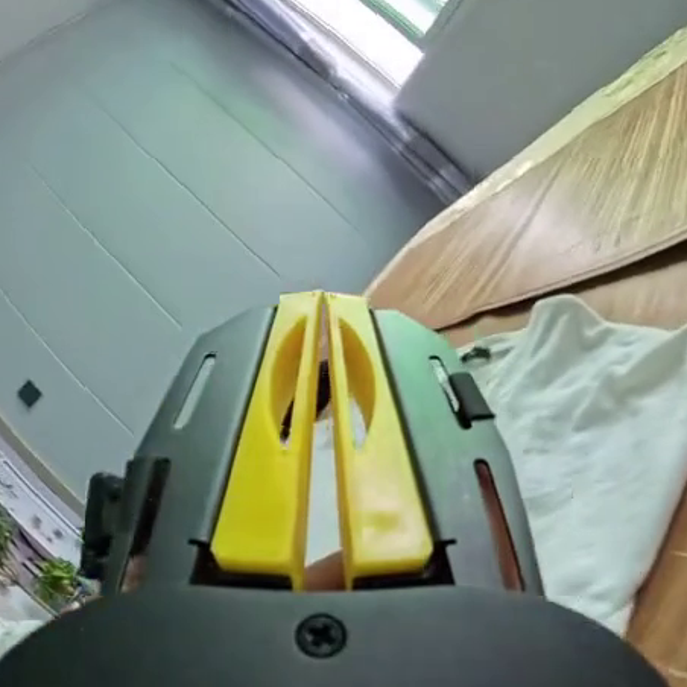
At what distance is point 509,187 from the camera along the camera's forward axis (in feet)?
3.518

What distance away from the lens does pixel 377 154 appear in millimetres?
2472

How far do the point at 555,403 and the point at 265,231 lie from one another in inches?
80.87

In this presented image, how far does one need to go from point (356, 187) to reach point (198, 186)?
91.6 cm

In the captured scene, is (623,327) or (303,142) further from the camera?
(303,142)

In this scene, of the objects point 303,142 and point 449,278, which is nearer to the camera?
point 449,278

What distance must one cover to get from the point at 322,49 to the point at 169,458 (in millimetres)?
2698

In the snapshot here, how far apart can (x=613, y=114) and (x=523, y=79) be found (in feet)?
3.891

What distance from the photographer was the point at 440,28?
172.7 cm

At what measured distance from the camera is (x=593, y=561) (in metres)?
0.209

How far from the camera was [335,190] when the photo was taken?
2.356 meters

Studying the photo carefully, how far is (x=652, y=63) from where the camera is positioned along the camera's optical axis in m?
0.755

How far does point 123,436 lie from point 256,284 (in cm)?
100.8

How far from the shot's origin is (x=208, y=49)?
2190 mm

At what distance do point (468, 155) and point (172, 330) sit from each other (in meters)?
1.887

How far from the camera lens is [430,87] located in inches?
80.15

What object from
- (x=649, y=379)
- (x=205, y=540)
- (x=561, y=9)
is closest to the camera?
(x=205, y=540)

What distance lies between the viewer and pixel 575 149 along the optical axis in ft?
2.696

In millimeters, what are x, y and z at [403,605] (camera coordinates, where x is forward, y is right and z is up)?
(50, 8, -35)

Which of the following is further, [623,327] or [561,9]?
[561,9]

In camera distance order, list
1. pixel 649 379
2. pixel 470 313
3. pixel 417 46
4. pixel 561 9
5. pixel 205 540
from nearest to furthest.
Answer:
pixel 205 540 → pixel 649 379 → pixel 470 313 → pixel 561 9 → pixel 417 46

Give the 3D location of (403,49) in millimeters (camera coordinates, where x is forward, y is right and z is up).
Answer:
(2052, 353, 1668)

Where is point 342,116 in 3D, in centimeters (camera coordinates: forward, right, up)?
(242.1, -0.1, 141.9)
